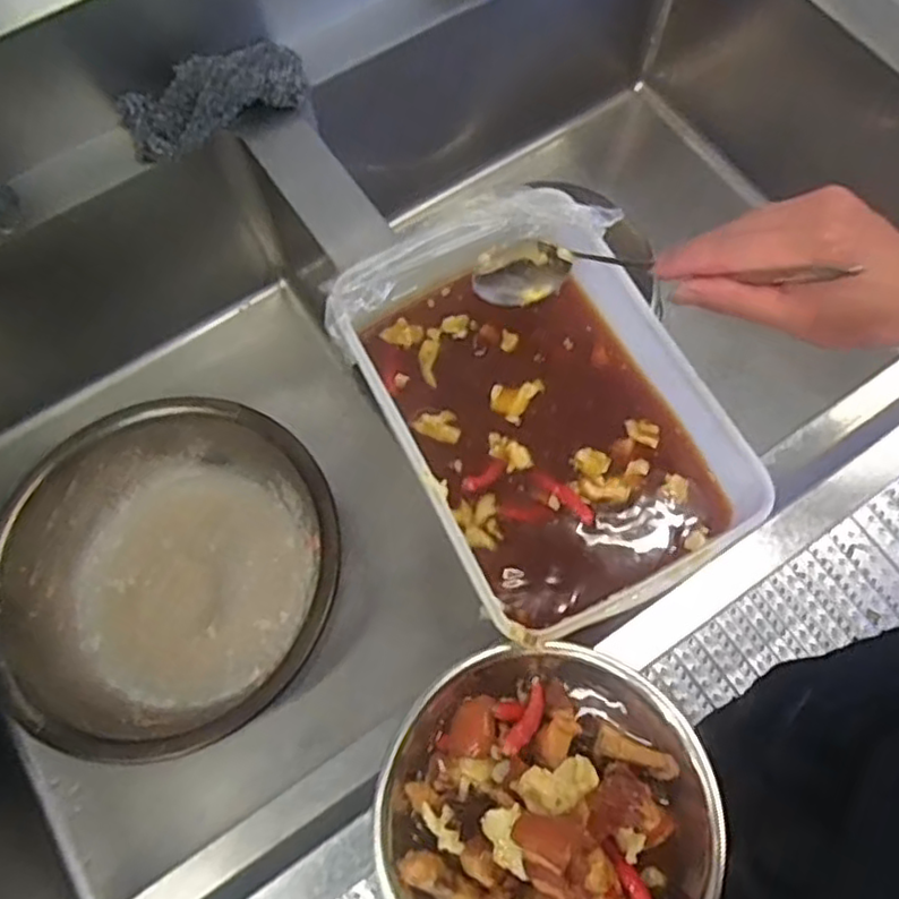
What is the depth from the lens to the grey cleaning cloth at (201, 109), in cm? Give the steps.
Edge pixels: (124, 129), (301, 60)
True size across the line of sight ≈ 17.4 cm
Size in the image = sqrt((301 - 124)^2 + (129 - 60)^2) = 190 px
Focal length ≈ 740 px
Depth = focal length * true size / size in the image = 740 * 17.4 / 190 = 67.8 cm
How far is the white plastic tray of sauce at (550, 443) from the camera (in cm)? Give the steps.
Edge pixels: (444, 222), (654, 599)
True size across the line of sight ≈ 29.7 cm
Size in the image = sqrt((654 - 444)^2 + (599 - 222)^2) = 432 px
Depth = focal length * true size / size in the image = 740 * 29.7 / 432 = 50.9 cm
